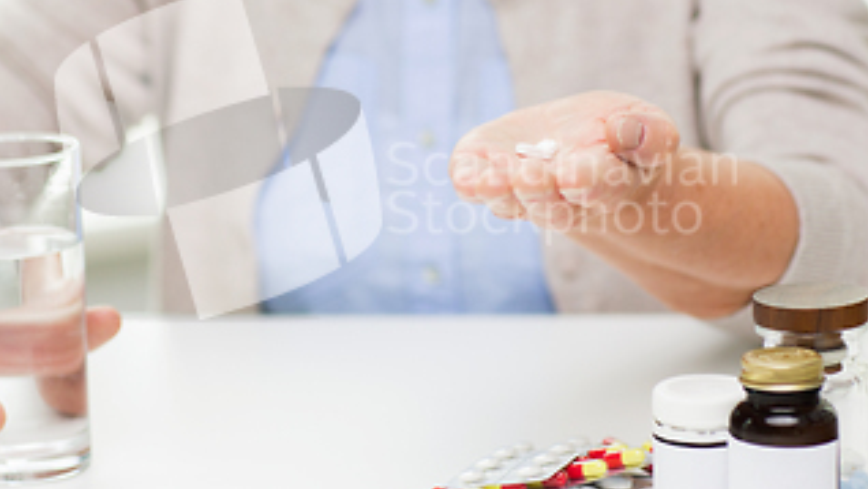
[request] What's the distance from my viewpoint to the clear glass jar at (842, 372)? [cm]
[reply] Around 91.8 cm.
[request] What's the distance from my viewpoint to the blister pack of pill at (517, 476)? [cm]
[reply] Around 93.3 cm.
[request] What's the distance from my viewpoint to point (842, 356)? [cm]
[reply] Around 91.6 cm.
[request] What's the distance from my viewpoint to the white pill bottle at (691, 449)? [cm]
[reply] Around 89.5 cm.
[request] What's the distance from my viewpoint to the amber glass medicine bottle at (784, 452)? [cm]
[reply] Around 86.3 cm.
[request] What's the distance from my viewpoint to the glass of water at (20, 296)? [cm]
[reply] Around 96.1 cm.
